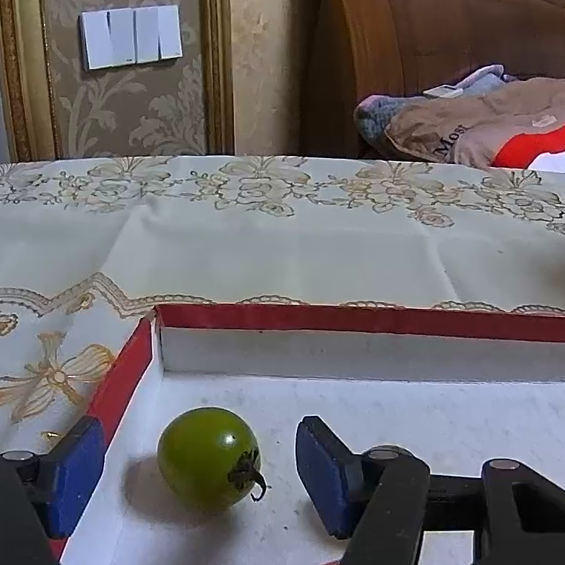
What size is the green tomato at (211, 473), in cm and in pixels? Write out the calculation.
Actual size ≈ 3.4 cm
Edge pixels: (195, 408), (221, 509)
Apparent size = sqrt((221 - 195)^2 + (509 - 408)^2) = 104 px
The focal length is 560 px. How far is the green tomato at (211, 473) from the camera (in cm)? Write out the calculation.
Distance = focal length * actual size / apparent size = 560 * 3.4 / 104 = 18.3 cm
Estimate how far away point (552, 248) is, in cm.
34.4
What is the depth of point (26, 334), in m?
0.279
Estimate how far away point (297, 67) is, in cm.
107.8
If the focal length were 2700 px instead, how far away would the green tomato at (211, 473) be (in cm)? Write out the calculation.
Distance = focal length * actual size / apparent size = 2700 * 3.4 / 104 = 88.3 cm
